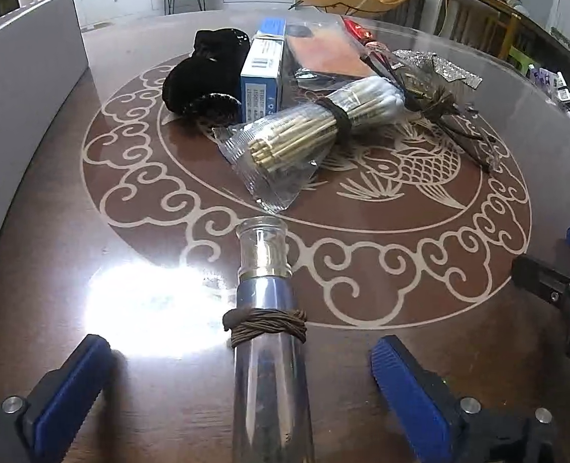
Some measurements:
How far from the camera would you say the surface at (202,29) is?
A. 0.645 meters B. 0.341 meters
B
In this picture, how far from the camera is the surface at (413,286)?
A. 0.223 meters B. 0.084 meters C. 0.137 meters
C
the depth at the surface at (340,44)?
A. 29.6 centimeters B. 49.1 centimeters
A
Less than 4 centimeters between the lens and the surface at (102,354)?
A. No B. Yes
A
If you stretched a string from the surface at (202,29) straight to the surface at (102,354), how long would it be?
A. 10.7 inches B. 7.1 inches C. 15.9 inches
C
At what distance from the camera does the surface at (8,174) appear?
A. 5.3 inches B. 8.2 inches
A
